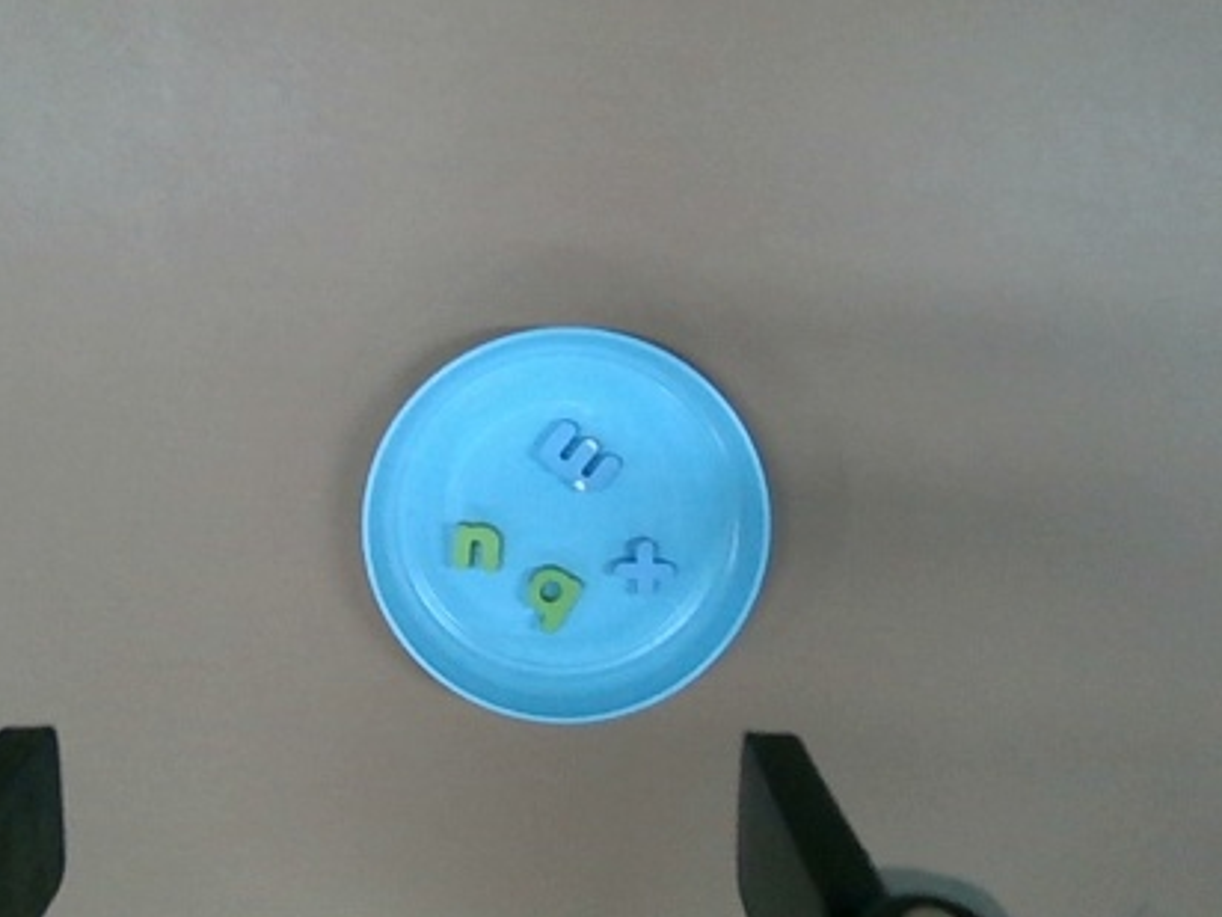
The true width of the blue plate is 19.9 centimeters.
The distance from the camera to the blue plate is 58.2 centimeters.
